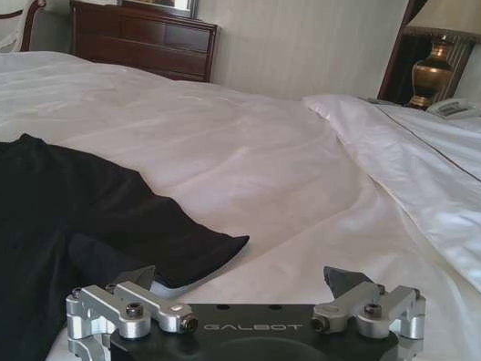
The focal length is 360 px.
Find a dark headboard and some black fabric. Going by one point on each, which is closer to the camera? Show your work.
Dark headboard: at (171, 46), depth ≈ 285.1 cm
Black fabric: at (14, 200), depth ≈ 37.6 cm
Comparison: 37.6 < 285.1
Answer: black fabric
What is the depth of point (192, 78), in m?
2.939
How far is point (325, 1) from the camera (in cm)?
309.3
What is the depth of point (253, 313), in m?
0.140
